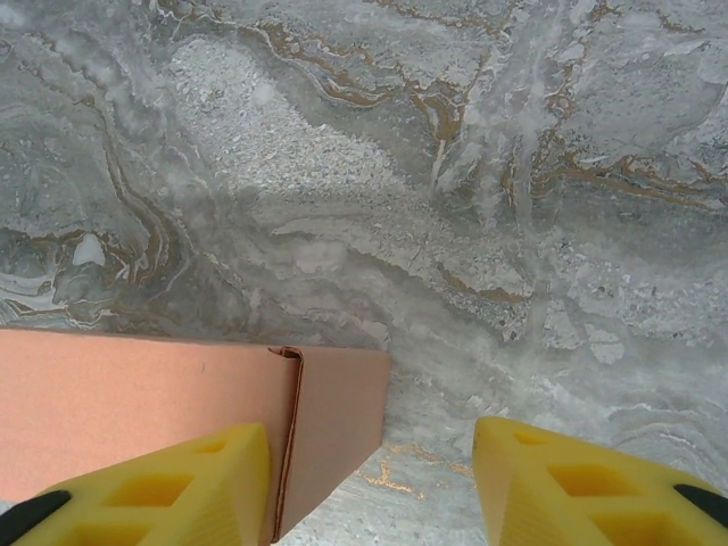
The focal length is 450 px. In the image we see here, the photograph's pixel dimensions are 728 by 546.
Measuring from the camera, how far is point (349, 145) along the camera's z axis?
0.695 feet

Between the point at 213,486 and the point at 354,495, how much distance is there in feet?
0.449

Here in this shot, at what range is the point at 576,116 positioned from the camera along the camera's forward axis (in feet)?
0.617

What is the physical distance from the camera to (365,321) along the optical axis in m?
0.197

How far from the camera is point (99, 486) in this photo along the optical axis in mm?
66

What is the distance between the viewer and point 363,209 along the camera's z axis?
0.205 meters

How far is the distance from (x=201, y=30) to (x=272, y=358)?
224 mm

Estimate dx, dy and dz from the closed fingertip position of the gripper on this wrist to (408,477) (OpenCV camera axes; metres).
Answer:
(0.017, 0.049, 0.089)

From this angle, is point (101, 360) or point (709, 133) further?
point (709, 133)

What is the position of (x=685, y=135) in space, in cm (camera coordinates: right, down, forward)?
(12.8, -5.5, 17.6)

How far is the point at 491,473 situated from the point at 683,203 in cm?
15.1

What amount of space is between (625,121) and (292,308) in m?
0.164

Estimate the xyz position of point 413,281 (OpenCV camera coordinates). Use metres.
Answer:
(0.021, 0.003, 0.194)

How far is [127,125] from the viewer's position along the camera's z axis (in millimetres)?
247

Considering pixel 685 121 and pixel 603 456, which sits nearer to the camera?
pixel 603 456

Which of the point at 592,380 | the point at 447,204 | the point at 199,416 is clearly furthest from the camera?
the point at 447,204

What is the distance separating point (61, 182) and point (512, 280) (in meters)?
0.251

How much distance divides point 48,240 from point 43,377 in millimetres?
168

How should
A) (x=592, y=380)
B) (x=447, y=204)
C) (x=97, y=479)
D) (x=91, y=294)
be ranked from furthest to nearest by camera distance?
(x=91, y=294) > (x=447, y=204) > (x=592, y=380) > (x=97, y=479)

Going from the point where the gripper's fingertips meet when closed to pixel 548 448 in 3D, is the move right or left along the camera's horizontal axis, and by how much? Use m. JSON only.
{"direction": "right", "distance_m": 0.030}

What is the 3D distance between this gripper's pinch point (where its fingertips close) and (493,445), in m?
0.026

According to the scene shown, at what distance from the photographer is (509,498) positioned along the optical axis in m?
0.073

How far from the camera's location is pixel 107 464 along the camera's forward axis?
0.108m

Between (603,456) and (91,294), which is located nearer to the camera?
(603,456)

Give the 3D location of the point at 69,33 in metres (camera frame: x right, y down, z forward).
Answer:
(-0.181, -0.147, 0.269)

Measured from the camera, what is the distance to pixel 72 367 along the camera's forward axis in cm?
11.4

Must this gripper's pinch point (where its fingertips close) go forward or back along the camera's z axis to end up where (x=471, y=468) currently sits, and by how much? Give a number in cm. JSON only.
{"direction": "forward", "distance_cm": 8.4}
